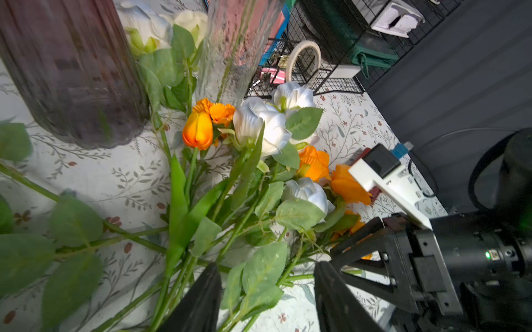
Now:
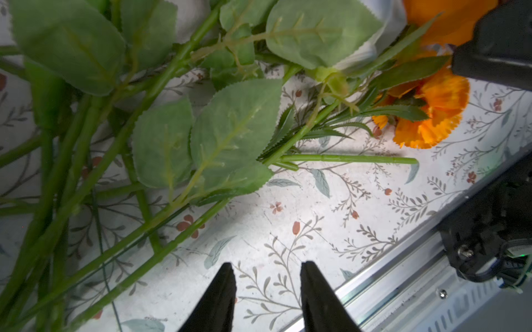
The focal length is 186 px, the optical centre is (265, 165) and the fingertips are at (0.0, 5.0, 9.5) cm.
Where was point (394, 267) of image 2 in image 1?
out of view
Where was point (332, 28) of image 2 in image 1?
[305, 214]
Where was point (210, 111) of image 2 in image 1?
[253, 259]
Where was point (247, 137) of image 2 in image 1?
[271, 272]
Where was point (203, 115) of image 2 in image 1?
[249, 262]
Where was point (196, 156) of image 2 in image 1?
[245, 286]
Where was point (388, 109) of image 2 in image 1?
[337, 241]
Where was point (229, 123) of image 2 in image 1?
[263, 265]
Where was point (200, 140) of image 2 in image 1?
[248, 276]
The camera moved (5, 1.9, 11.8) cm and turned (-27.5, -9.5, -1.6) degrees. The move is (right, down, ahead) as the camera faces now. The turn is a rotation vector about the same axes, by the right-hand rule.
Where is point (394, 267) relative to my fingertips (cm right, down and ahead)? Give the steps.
Match in image 1: out of view, so can't triangulate
Depth ≈ 19.2 cm
Right of the camera ≈ 13.4 cm
Down from the camera ≈ 9.9 cm
From the fingertips = (right, down, depth) − fingertips = (13.4, 9.9, 19.2) − (0.0, 5.0, 9.5) = (13.4, 4.9, 9.7) cm
Is that point where the fingertips would close? no
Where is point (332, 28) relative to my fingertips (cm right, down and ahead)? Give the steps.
Match in image 1: (305, 214)
Lens distortion: small, but non-square pixels can throw off triangulation
Depth ≈ 10.3 cm
Right of the camera ≈ 3.7 cm
Down from the camera ≈ -7.1 cm
From the fingertips = (right, down, depth) − fingertips = (3.7, -7.1, 10.3) − (0.0, 5.0, 9.5) = (3.7, -12.1, 0.8) cm
Is that point where the fingertips would close? no
